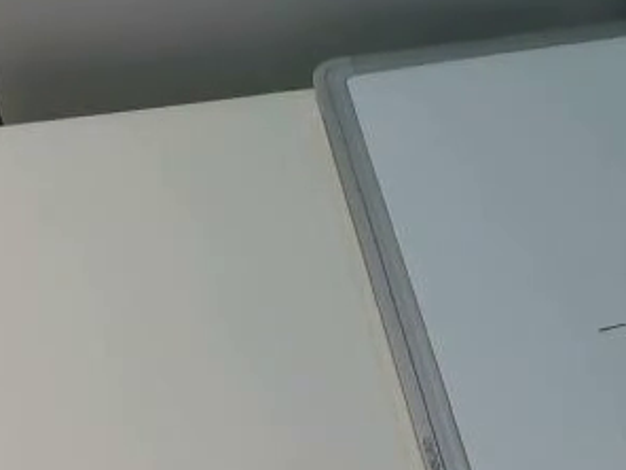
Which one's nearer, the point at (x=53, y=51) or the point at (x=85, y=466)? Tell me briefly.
Looks like the point at (x=85, y=466).
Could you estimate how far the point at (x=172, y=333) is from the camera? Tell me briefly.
Estimated at 23.7 inches.
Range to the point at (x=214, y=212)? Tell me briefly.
I'd say 26.3 inches.
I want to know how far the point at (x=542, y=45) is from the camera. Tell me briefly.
About 29.6 inches from the camera.
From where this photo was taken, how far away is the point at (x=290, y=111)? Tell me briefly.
It's roughly 28.7 inches from the lens.
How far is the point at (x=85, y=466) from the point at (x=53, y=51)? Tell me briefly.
They're about 11.9 inches apart.
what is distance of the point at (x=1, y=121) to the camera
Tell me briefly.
Looks like 31.2 inches.
